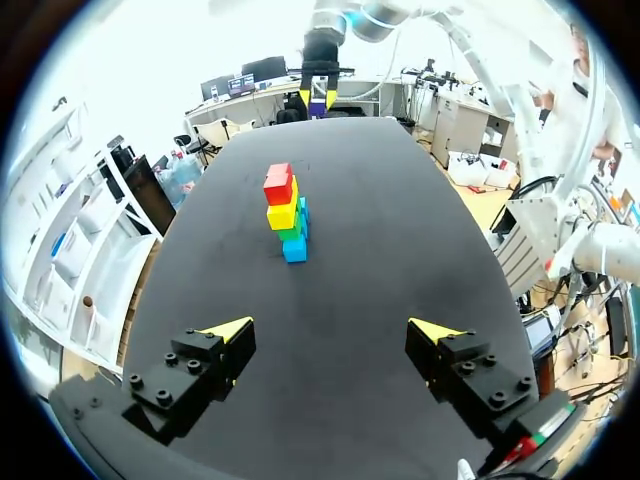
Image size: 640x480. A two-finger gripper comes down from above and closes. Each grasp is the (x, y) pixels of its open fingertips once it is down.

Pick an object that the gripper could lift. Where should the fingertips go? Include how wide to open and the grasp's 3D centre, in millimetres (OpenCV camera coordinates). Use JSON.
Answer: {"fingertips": [[264, 194], [300, 190]], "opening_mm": 54, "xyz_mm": [-68, -75, 290]}

